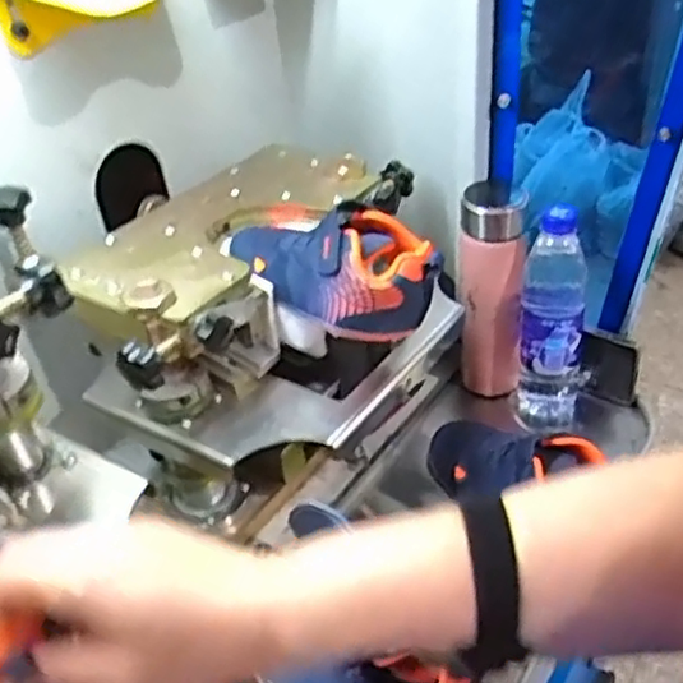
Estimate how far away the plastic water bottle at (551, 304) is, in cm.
78.5
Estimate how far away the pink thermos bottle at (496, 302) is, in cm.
81.4
